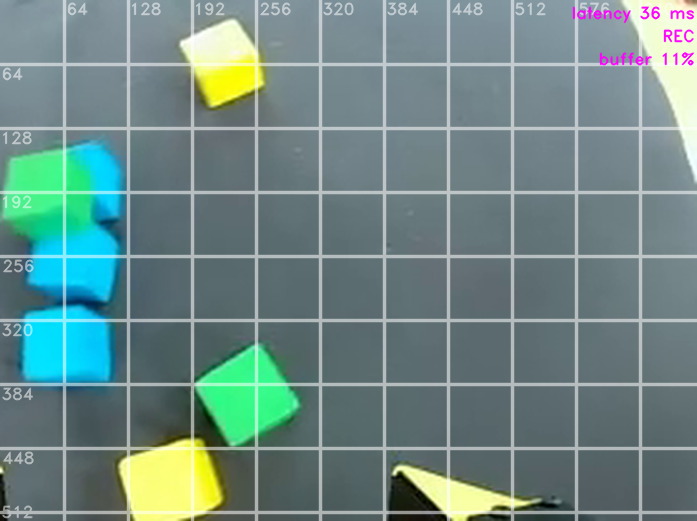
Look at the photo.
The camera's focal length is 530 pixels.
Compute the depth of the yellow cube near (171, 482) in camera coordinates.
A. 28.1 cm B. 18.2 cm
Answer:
B
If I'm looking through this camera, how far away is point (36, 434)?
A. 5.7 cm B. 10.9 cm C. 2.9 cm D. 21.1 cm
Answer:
D
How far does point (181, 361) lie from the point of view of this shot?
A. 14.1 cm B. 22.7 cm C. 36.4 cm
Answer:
B
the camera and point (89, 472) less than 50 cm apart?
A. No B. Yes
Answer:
B
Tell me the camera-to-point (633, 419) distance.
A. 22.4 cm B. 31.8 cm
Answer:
A
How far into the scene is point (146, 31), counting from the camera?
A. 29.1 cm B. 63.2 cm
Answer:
A
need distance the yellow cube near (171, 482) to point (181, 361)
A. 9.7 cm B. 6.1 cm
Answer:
B
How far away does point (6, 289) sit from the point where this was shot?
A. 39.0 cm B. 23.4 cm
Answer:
B
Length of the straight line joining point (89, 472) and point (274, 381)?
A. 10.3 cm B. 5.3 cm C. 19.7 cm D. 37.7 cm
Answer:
A
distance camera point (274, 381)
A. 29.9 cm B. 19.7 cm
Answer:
B
